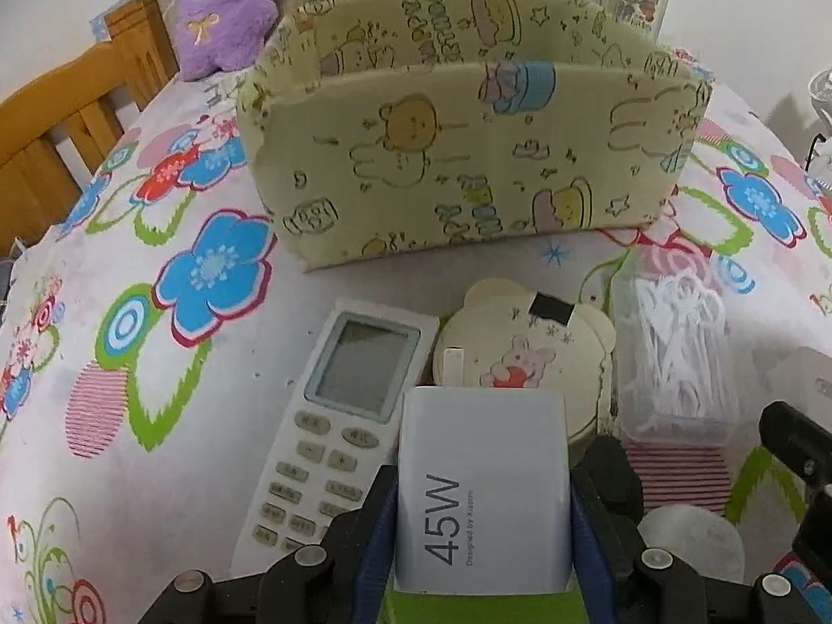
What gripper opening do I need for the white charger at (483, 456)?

For the white charger at (483, 456), the width is 4.4 centimetres.

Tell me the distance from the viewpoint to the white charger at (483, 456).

Relative to the camera, the white charger at (483, 456) sits at a depth of 10.6 centimetres.

